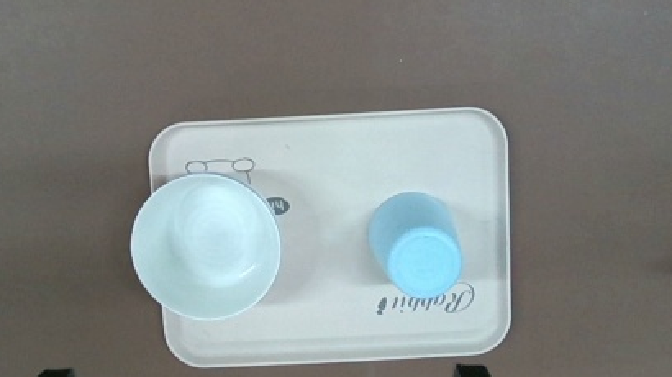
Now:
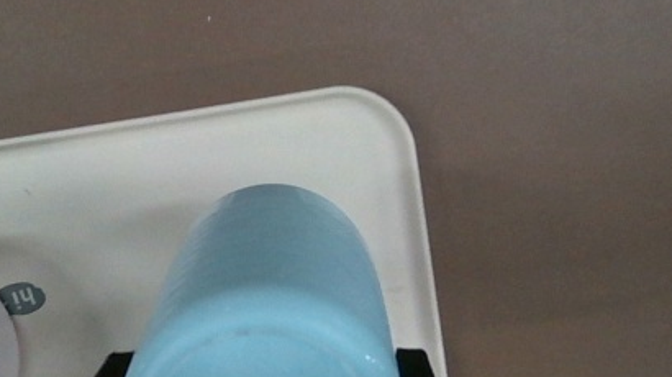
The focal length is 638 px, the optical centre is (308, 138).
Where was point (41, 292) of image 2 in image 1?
[287, 203]
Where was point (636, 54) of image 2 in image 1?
[637, 104]
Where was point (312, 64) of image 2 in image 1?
[454, 92]
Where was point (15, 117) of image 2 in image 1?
[285, 104]
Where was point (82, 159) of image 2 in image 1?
[320, 132]
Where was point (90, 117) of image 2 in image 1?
[327, 109]
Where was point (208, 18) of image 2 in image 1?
[400, 61]
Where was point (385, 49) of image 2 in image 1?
[496, 88]
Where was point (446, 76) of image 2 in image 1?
[528, 105]
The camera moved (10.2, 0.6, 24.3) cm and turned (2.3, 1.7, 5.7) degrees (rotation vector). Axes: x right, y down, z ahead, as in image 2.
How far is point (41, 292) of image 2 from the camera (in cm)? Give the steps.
Match in image 1: (287, 203)
Lens distortion: small
Corrected for the turn = (287, 203) rotated by (-2.3, -1.7, -5.7) degrees = (276, 232)
Shift in x = 276 - 41 = 235 px
Pixels from centre = 276 - 308 = -32 px
Depth = (focal length * move right - pixels from centre * move ahead) / shift = (638 * 10.2 - (-32) * 24.3) / 235 = (6507.6 - (-777.6)) / 235 = 7285.2 / 235 = 31.0 cm
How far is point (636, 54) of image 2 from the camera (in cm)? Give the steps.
Match in image 1: (637, 104)
Lens distortion: small
Corrected for the turn = (637, 104) rotated by (-2.3, -1.7, -5.7) degrees = (609, 99)
Shift in y = 99 - 54 = 45 px
Pixels from centre = 99 - 138 = -39 px
Depth = (focal length * move down - pixels from centre * move ahead) / shift = (638 * 0.6 - (-39) * 24.3) / 45 = (382.8 - (-947.7)) / 45 = 1330.5 / 45 = 29.6 cm
